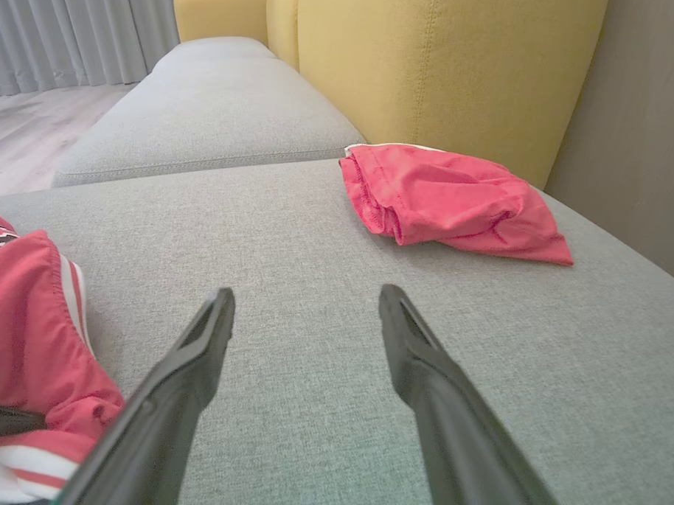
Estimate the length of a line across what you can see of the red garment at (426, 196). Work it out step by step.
True size ≈ 15.7 cm
Opposite edges: (345, 187), (550, 212)
Apparent size = √((550 − 345)² + (212 − 187)²) = 207 px
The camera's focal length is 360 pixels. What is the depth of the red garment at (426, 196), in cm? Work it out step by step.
Distance = focal length × true size / apparent size = 360 × 15.7 / 207 = 27.3 cm
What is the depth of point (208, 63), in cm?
129.7
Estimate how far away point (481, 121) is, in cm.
57.6
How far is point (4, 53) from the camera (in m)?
2.916
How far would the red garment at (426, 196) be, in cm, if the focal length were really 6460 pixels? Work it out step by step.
Distance = focal length × true size / apparent size = 6460 × 15.7 / 207 = 490.0 cm
